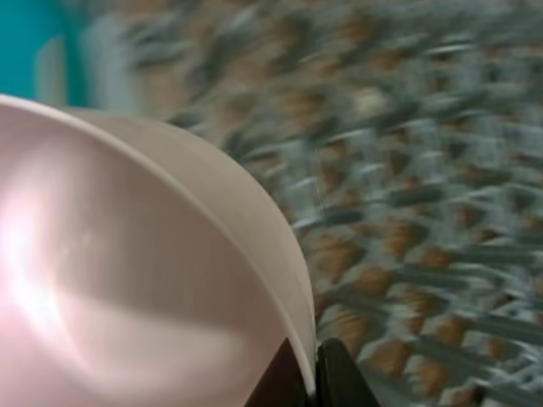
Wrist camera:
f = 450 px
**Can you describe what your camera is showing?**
A smooth, pale pink bowl-like object fills the lower left near the dark tips of a gripper, with a blurry grey and brown textured surface behind it and a bit of teal at the top left.

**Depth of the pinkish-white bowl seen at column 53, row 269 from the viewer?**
approximately 14.5 centimeters

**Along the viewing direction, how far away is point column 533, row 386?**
approximately 32.2 centimeters

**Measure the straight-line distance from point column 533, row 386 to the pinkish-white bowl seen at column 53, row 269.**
approximately 34.0 centimeters

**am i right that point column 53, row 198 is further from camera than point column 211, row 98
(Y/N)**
N

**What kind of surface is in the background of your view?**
A grey and brown patterned surface

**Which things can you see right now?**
A pale pink bowl-like object, dark gripper tips, a blurry teal object and a grey and brown textured surface.

